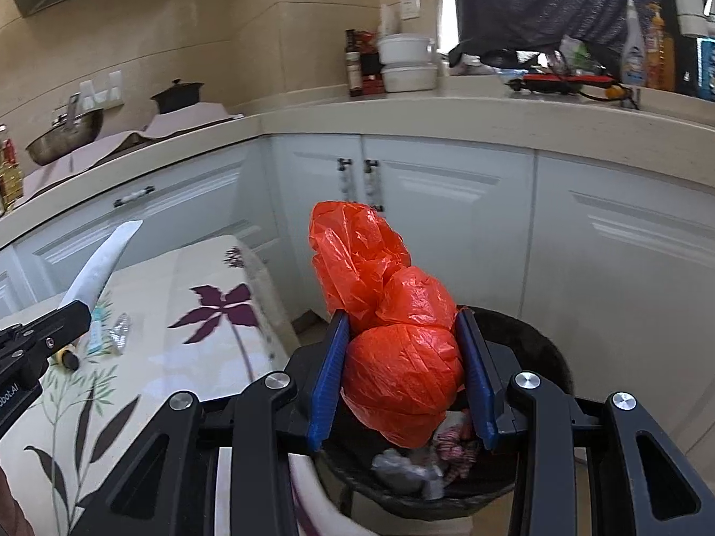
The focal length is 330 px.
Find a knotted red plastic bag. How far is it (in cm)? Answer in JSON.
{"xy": [359, 252], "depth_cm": 12.6}
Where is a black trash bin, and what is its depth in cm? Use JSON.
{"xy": [350, 448], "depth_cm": 31.9}
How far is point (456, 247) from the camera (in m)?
0.563
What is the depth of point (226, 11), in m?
1.009
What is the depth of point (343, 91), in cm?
105.6
